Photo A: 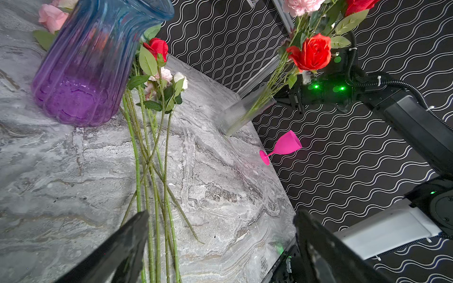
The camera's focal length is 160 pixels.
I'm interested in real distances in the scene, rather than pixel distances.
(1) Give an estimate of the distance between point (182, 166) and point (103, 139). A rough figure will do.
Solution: ~0.16 m
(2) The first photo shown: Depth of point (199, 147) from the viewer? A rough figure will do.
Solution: ~0.46 m
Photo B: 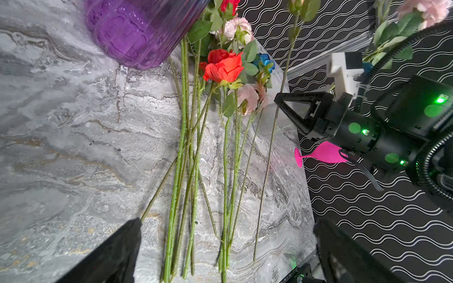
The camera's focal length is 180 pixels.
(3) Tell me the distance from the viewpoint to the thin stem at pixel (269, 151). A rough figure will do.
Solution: ~0.53 m
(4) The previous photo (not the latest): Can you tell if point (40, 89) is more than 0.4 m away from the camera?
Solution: no
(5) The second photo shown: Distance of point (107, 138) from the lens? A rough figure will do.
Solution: ~0.22 m
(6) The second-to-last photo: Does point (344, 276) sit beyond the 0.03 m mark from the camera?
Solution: yes
